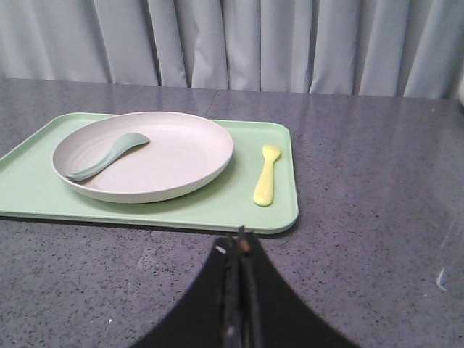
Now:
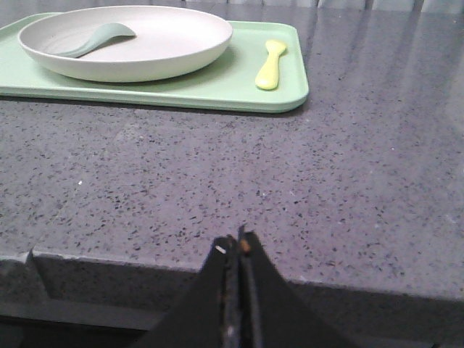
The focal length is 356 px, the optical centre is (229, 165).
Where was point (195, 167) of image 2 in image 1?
hidden
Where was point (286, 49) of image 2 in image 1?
[280, 154]
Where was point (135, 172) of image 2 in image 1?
[153, 308]
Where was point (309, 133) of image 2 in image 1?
[298, 257]
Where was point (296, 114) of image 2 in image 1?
[288, 235]
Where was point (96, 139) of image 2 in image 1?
[120, 269]
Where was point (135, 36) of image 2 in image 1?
[149, 142]
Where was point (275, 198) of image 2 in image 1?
hidden
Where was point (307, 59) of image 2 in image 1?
[298, 164]
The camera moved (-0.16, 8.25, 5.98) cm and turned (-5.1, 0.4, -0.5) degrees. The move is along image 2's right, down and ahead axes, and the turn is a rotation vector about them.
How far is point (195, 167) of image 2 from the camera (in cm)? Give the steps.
Match in image 1: hidden, so can't triangulate
Depth ~ 24.1 cm
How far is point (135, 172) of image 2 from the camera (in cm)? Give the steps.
Match in image 1: (153, 308)
Lens distortion: small
With the camera's turn undone = (153, 308) rotated by (5.1, -0.4, 0.5) degrees = (152, 272)
Shift in y = 272 - 172 = 100 px
Pixels from centre = 272 - 165 = 107 px
Depth = (focal length * move down - pixels from centre * move ahead) / shift = (356 * 8.25 - 107 * 5.98) / 100 = (2937 - 639.86) / 100 = 2297.14 / 100 = 23.0 cm
